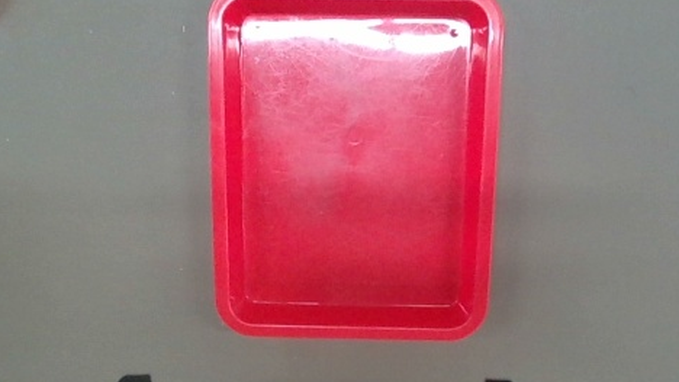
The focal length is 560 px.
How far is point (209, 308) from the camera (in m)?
0.578
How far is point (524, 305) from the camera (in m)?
0.570
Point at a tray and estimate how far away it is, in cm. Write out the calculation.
Pixel: (354, 163)
Edges: (212, 160), (495, 163)
Span in the image = √((495 − 212)² + (163 − 160)²) = 283 px
True span ≈ 26.4 cm
Distance = focal length × true span ÷ span in the image = 560 × 26.4 ÷ 283 = 52.2 cm
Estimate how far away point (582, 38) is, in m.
0.526
